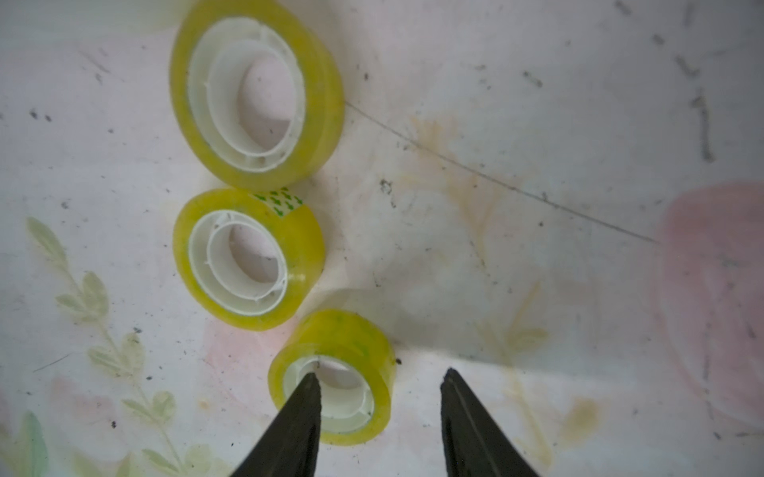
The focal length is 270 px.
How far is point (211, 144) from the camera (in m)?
0.078
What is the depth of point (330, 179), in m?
0.094
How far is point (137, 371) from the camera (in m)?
0.142
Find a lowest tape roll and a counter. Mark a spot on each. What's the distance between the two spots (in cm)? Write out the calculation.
Lowest tape roll: pixel (343, 331), depth ≈ 10.0 cm
Counter: pixel (536, 143), depth ≈ 8.0 cm
Difference in the image plane ≈ 8.5 cm
Depth difference = 10.0 - 8.0 = 2.0 cm
Distance = √(difference in the image plane² + depth difference²) = √(8.5² + 2.0²) = 8.7 cm
